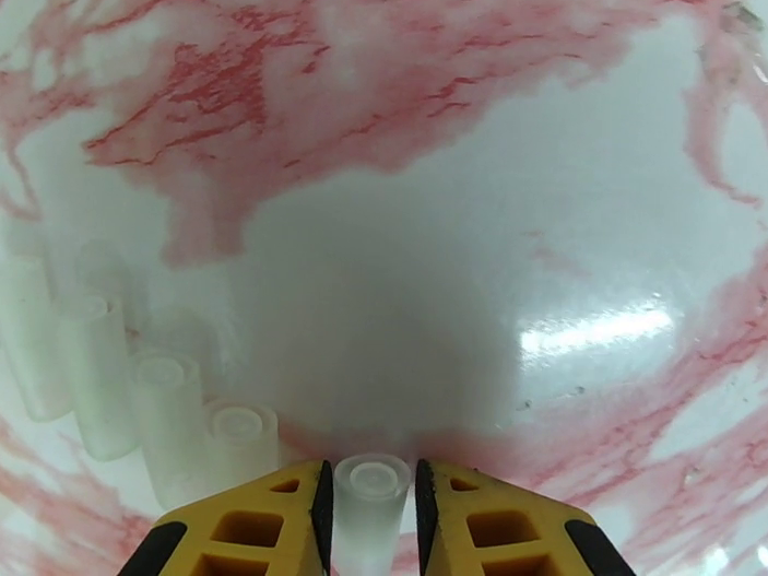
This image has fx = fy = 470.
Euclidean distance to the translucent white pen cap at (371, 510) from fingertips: 0.8 cm
